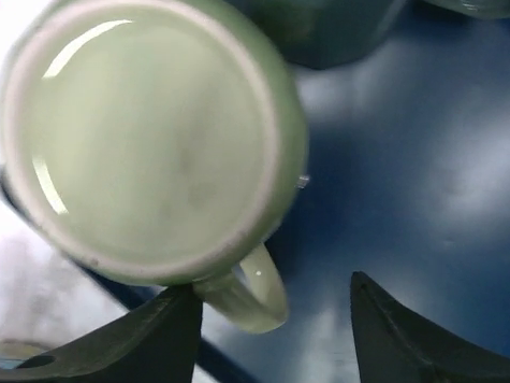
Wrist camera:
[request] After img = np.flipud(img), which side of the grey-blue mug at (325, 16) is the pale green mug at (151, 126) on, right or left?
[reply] Left
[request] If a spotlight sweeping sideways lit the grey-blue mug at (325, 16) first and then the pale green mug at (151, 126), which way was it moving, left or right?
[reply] Left
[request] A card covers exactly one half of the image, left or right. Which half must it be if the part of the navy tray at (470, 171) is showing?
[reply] Left
